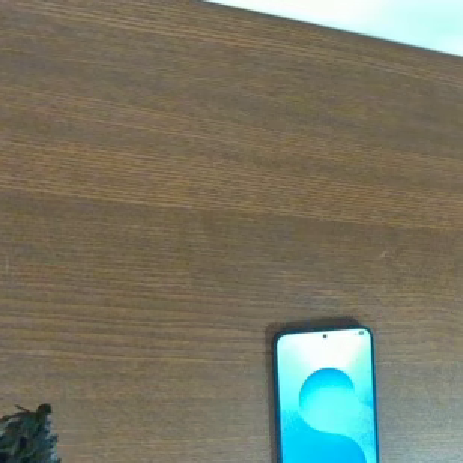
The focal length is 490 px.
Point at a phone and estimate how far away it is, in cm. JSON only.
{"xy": [323, 355], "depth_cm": 34.9}
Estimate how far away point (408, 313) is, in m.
0.383
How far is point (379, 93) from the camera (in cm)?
38.4
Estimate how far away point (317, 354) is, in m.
0.348
